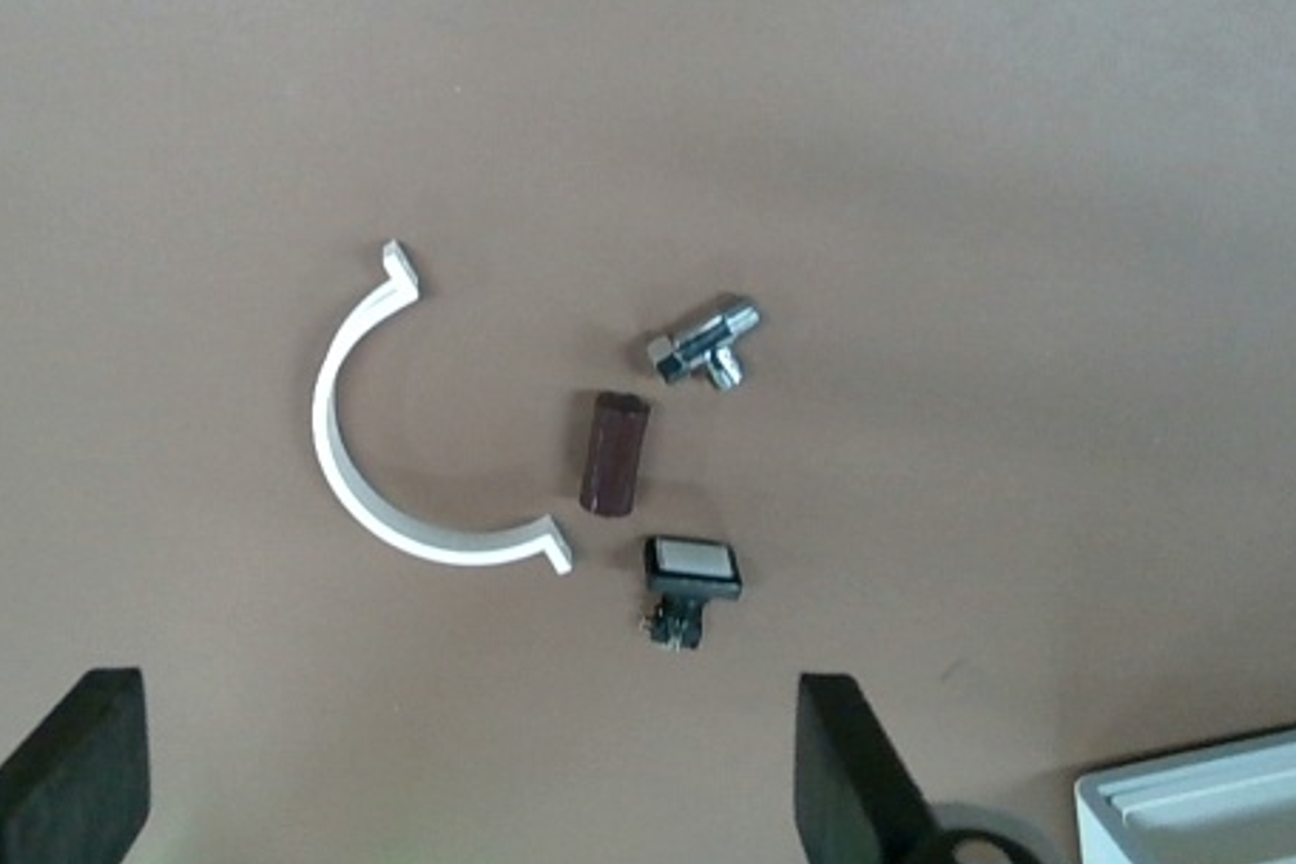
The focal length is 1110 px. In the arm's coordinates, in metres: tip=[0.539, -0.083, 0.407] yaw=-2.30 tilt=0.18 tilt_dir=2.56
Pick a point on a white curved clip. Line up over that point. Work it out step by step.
White curved clip: at (427, 541)
Where the gripper would land: (498, 232)
Gap right in the image ≈ -0.043 m
Gap up in the image ≈ -0.166 m
Image right, in the arm's axes = (cos(yaw), sin(yaw)) = (cos(-2.30), sin(-2.30)) = (-0.666, -0.746)
Image up, in the arm's axes = (-sin(yaw), cos(yaw)) = (0.746, -0.666)
Move = gap right * image right + gap up * image up = -0.043 * (-0.666, -0.746) + (-0.166) * (0.746, -0.666) = (-0.095, 0.143) m
Target = tip + move = (0.539, -0.083) + (-0.095, 0.143) = (0.444, 0.060) m
Length of the move = sqrt((-0.095)^2 + 0.143^2) = 0.172 m
Lined up to begin with (within 0.02 m)? 0.172 >= 0.02, so no
